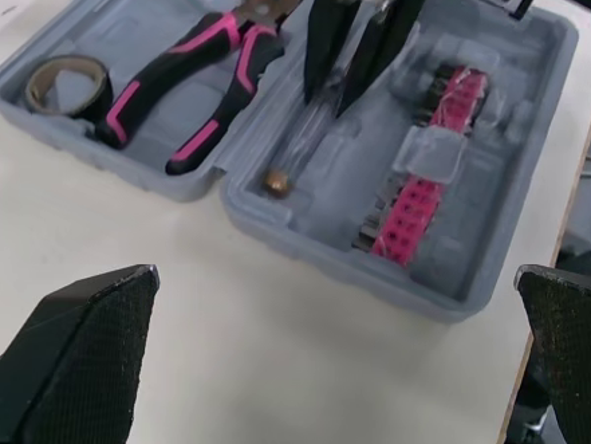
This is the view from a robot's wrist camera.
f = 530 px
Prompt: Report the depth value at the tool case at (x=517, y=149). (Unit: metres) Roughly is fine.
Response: Approximately 0.25 metres.

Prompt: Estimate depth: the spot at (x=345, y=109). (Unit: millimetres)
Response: Roughly 260 millimetres.

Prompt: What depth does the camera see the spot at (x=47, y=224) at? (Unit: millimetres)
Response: Somewhere near 231 millimetres.

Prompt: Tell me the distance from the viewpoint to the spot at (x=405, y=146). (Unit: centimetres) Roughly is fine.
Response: Looks like 25 centimetres.

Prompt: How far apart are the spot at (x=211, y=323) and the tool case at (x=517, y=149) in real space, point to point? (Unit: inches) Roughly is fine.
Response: Close to 6 inches.

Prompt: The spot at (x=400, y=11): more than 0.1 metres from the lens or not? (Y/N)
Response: Y

